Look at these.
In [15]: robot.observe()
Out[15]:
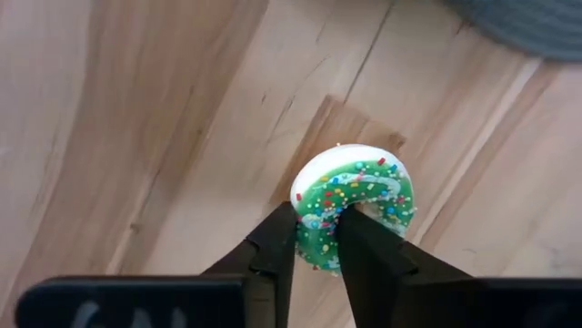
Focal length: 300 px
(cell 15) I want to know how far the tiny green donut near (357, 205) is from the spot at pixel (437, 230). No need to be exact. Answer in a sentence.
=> That's roughly 0.07 m.
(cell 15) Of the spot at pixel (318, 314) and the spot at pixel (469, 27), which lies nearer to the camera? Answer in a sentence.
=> It's the spot at pixel (469, 27).
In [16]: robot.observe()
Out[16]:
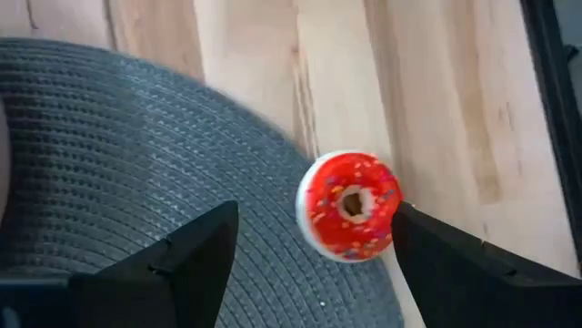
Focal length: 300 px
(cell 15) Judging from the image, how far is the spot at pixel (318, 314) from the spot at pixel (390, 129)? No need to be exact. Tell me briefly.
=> About 0.09 m, straight-line.
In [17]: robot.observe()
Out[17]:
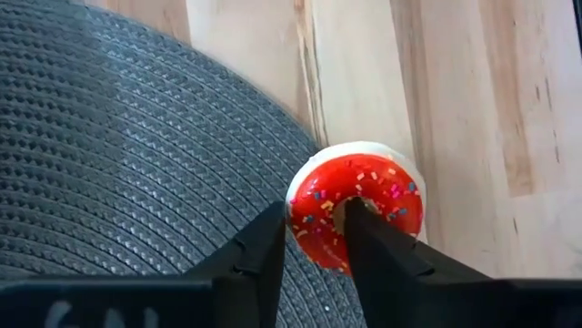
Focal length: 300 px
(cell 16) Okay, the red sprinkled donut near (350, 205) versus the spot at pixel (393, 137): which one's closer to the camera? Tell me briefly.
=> the red sprinkled donut near (350, 205)
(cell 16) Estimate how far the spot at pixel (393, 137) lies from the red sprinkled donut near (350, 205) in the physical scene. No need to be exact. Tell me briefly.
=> About 0.05 m.
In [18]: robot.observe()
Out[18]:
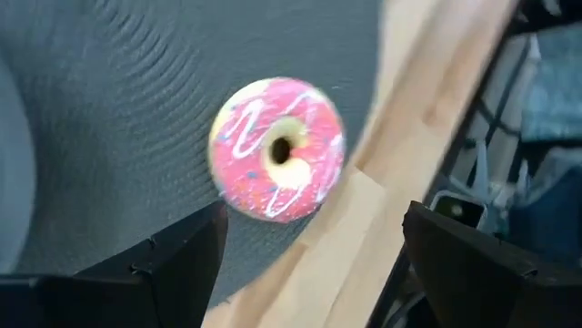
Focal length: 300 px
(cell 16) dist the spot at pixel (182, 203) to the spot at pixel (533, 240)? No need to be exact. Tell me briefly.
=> About 0.17 m, straight-line.
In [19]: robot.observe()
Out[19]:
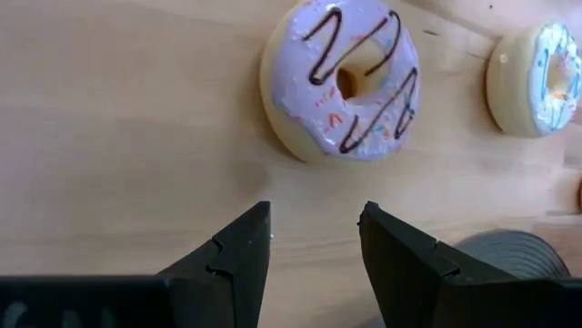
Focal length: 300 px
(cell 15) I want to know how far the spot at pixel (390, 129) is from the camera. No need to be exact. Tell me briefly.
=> Roughly 0.11 m.
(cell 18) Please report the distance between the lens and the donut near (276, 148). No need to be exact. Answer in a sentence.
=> It's 0.15 m away.
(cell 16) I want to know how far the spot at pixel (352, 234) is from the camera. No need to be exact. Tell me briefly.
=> 0.11 m or so.
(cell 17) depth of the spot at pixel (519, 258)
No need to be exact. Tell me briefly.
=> Maybe 0.12 m.
